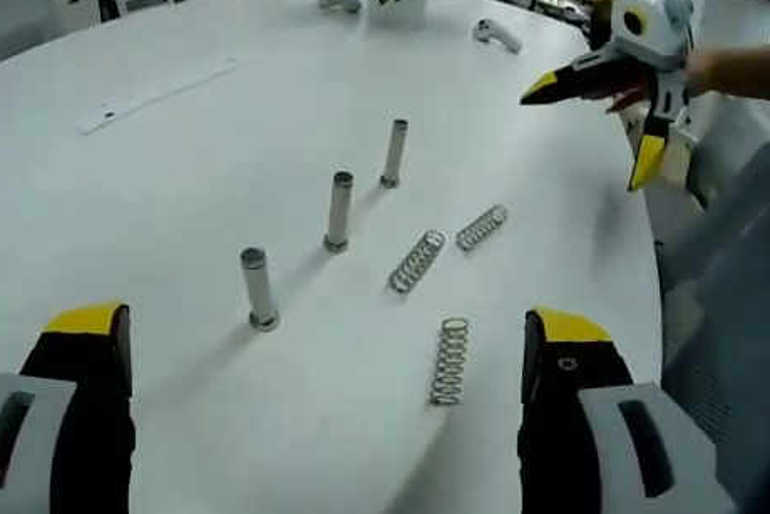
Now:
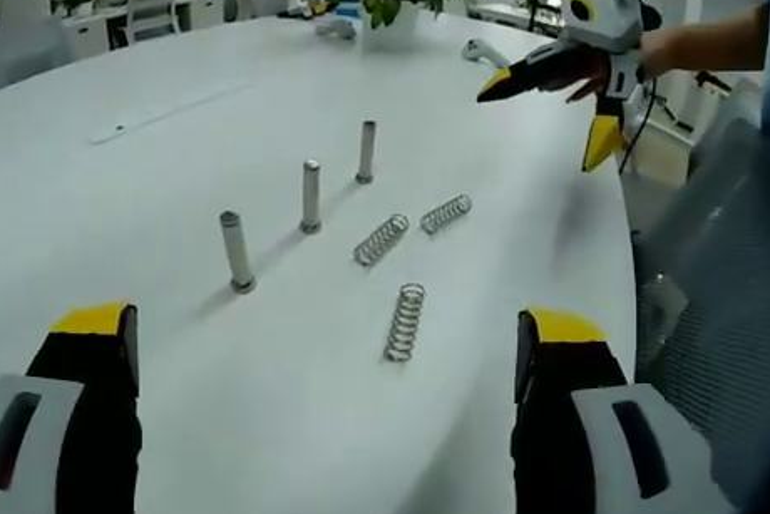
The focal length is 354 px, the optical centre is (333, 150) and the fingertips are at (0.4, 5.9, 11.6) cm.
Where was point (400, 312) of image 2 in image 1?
[444, 349]
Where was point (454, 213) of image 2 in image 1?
[490, 226]
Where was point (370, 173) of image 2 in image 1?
[397, 176]
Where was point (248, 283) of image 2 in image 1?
[271, 320]
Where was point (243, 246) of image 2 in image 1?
[266, 283]
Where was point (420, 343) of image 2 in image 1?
[465, 382]
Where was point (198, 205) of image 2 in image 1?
[203, 205]
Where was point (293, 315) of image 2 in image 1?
[326, 357]
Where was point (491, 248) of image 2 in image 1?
[529, 267]
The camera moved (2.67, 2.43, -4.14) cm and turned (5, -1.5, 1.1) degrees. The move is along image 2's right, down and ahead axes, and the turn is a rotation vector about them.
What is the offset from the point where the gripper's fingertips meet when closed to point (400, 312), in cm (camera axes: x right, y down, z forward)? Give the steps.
Same point in image 1: (444, 349)
Lens distortion: too large to triangulate
Depth ≈ 19.5 cm
Right of the camera ≈ 4.0 cm
Down from the camera ≈ 9.8 cm
Offset = (right, down, depth) − fingertips = (4.0, 9.8, 19.5) − (0.4, 5.9, 11.6) = (3.6, 3.9, 7.9) cm
Between the fingers? no
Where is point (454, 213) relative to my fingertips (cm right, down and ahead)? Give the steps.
Same point in image 1: (490, 226)
Lens distortion: too large to triangulate
Depth ≈ 27.8 cm
Right of the camera ≈ 10.0 cm
Down from the camera ≈ 5.2 cm
Offset = (right, down, depth) − fingertips = (10.0, 5.2, 27.8) − (0.4, 5.9, 11.6) = (9.6, -0.7, 16.2) cm
Between the fingers? no
